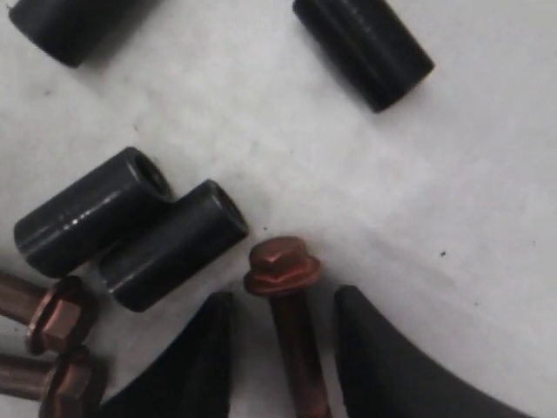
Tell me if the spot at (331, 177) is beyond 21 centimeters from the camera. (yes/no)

No

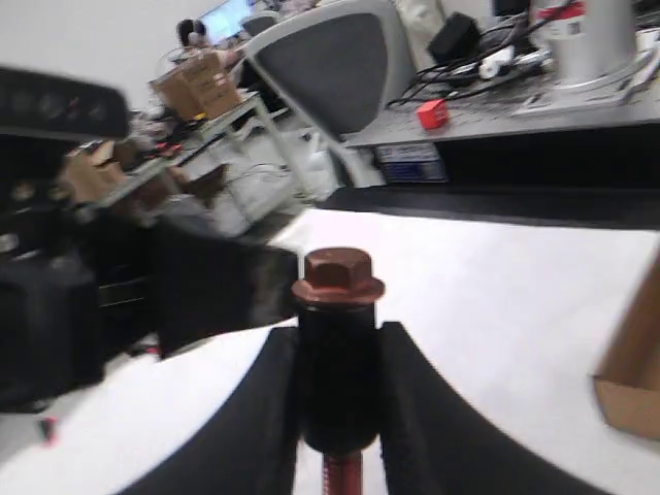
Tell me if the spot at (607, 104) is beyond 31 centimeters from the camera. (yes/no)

Yes

